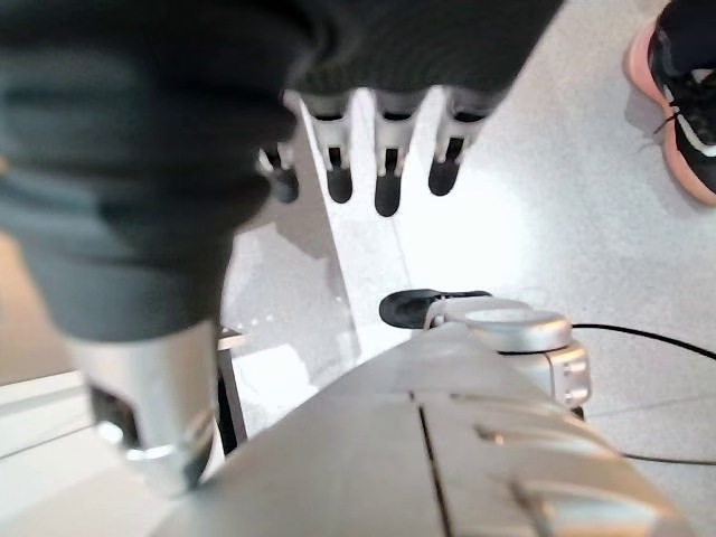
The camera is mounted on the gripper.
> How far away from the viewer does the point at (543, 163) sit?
about 571 mm
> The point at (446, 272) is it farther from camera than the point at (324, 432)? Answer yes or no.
yes
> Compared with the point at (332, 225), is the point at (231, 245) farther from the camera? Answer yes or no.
no
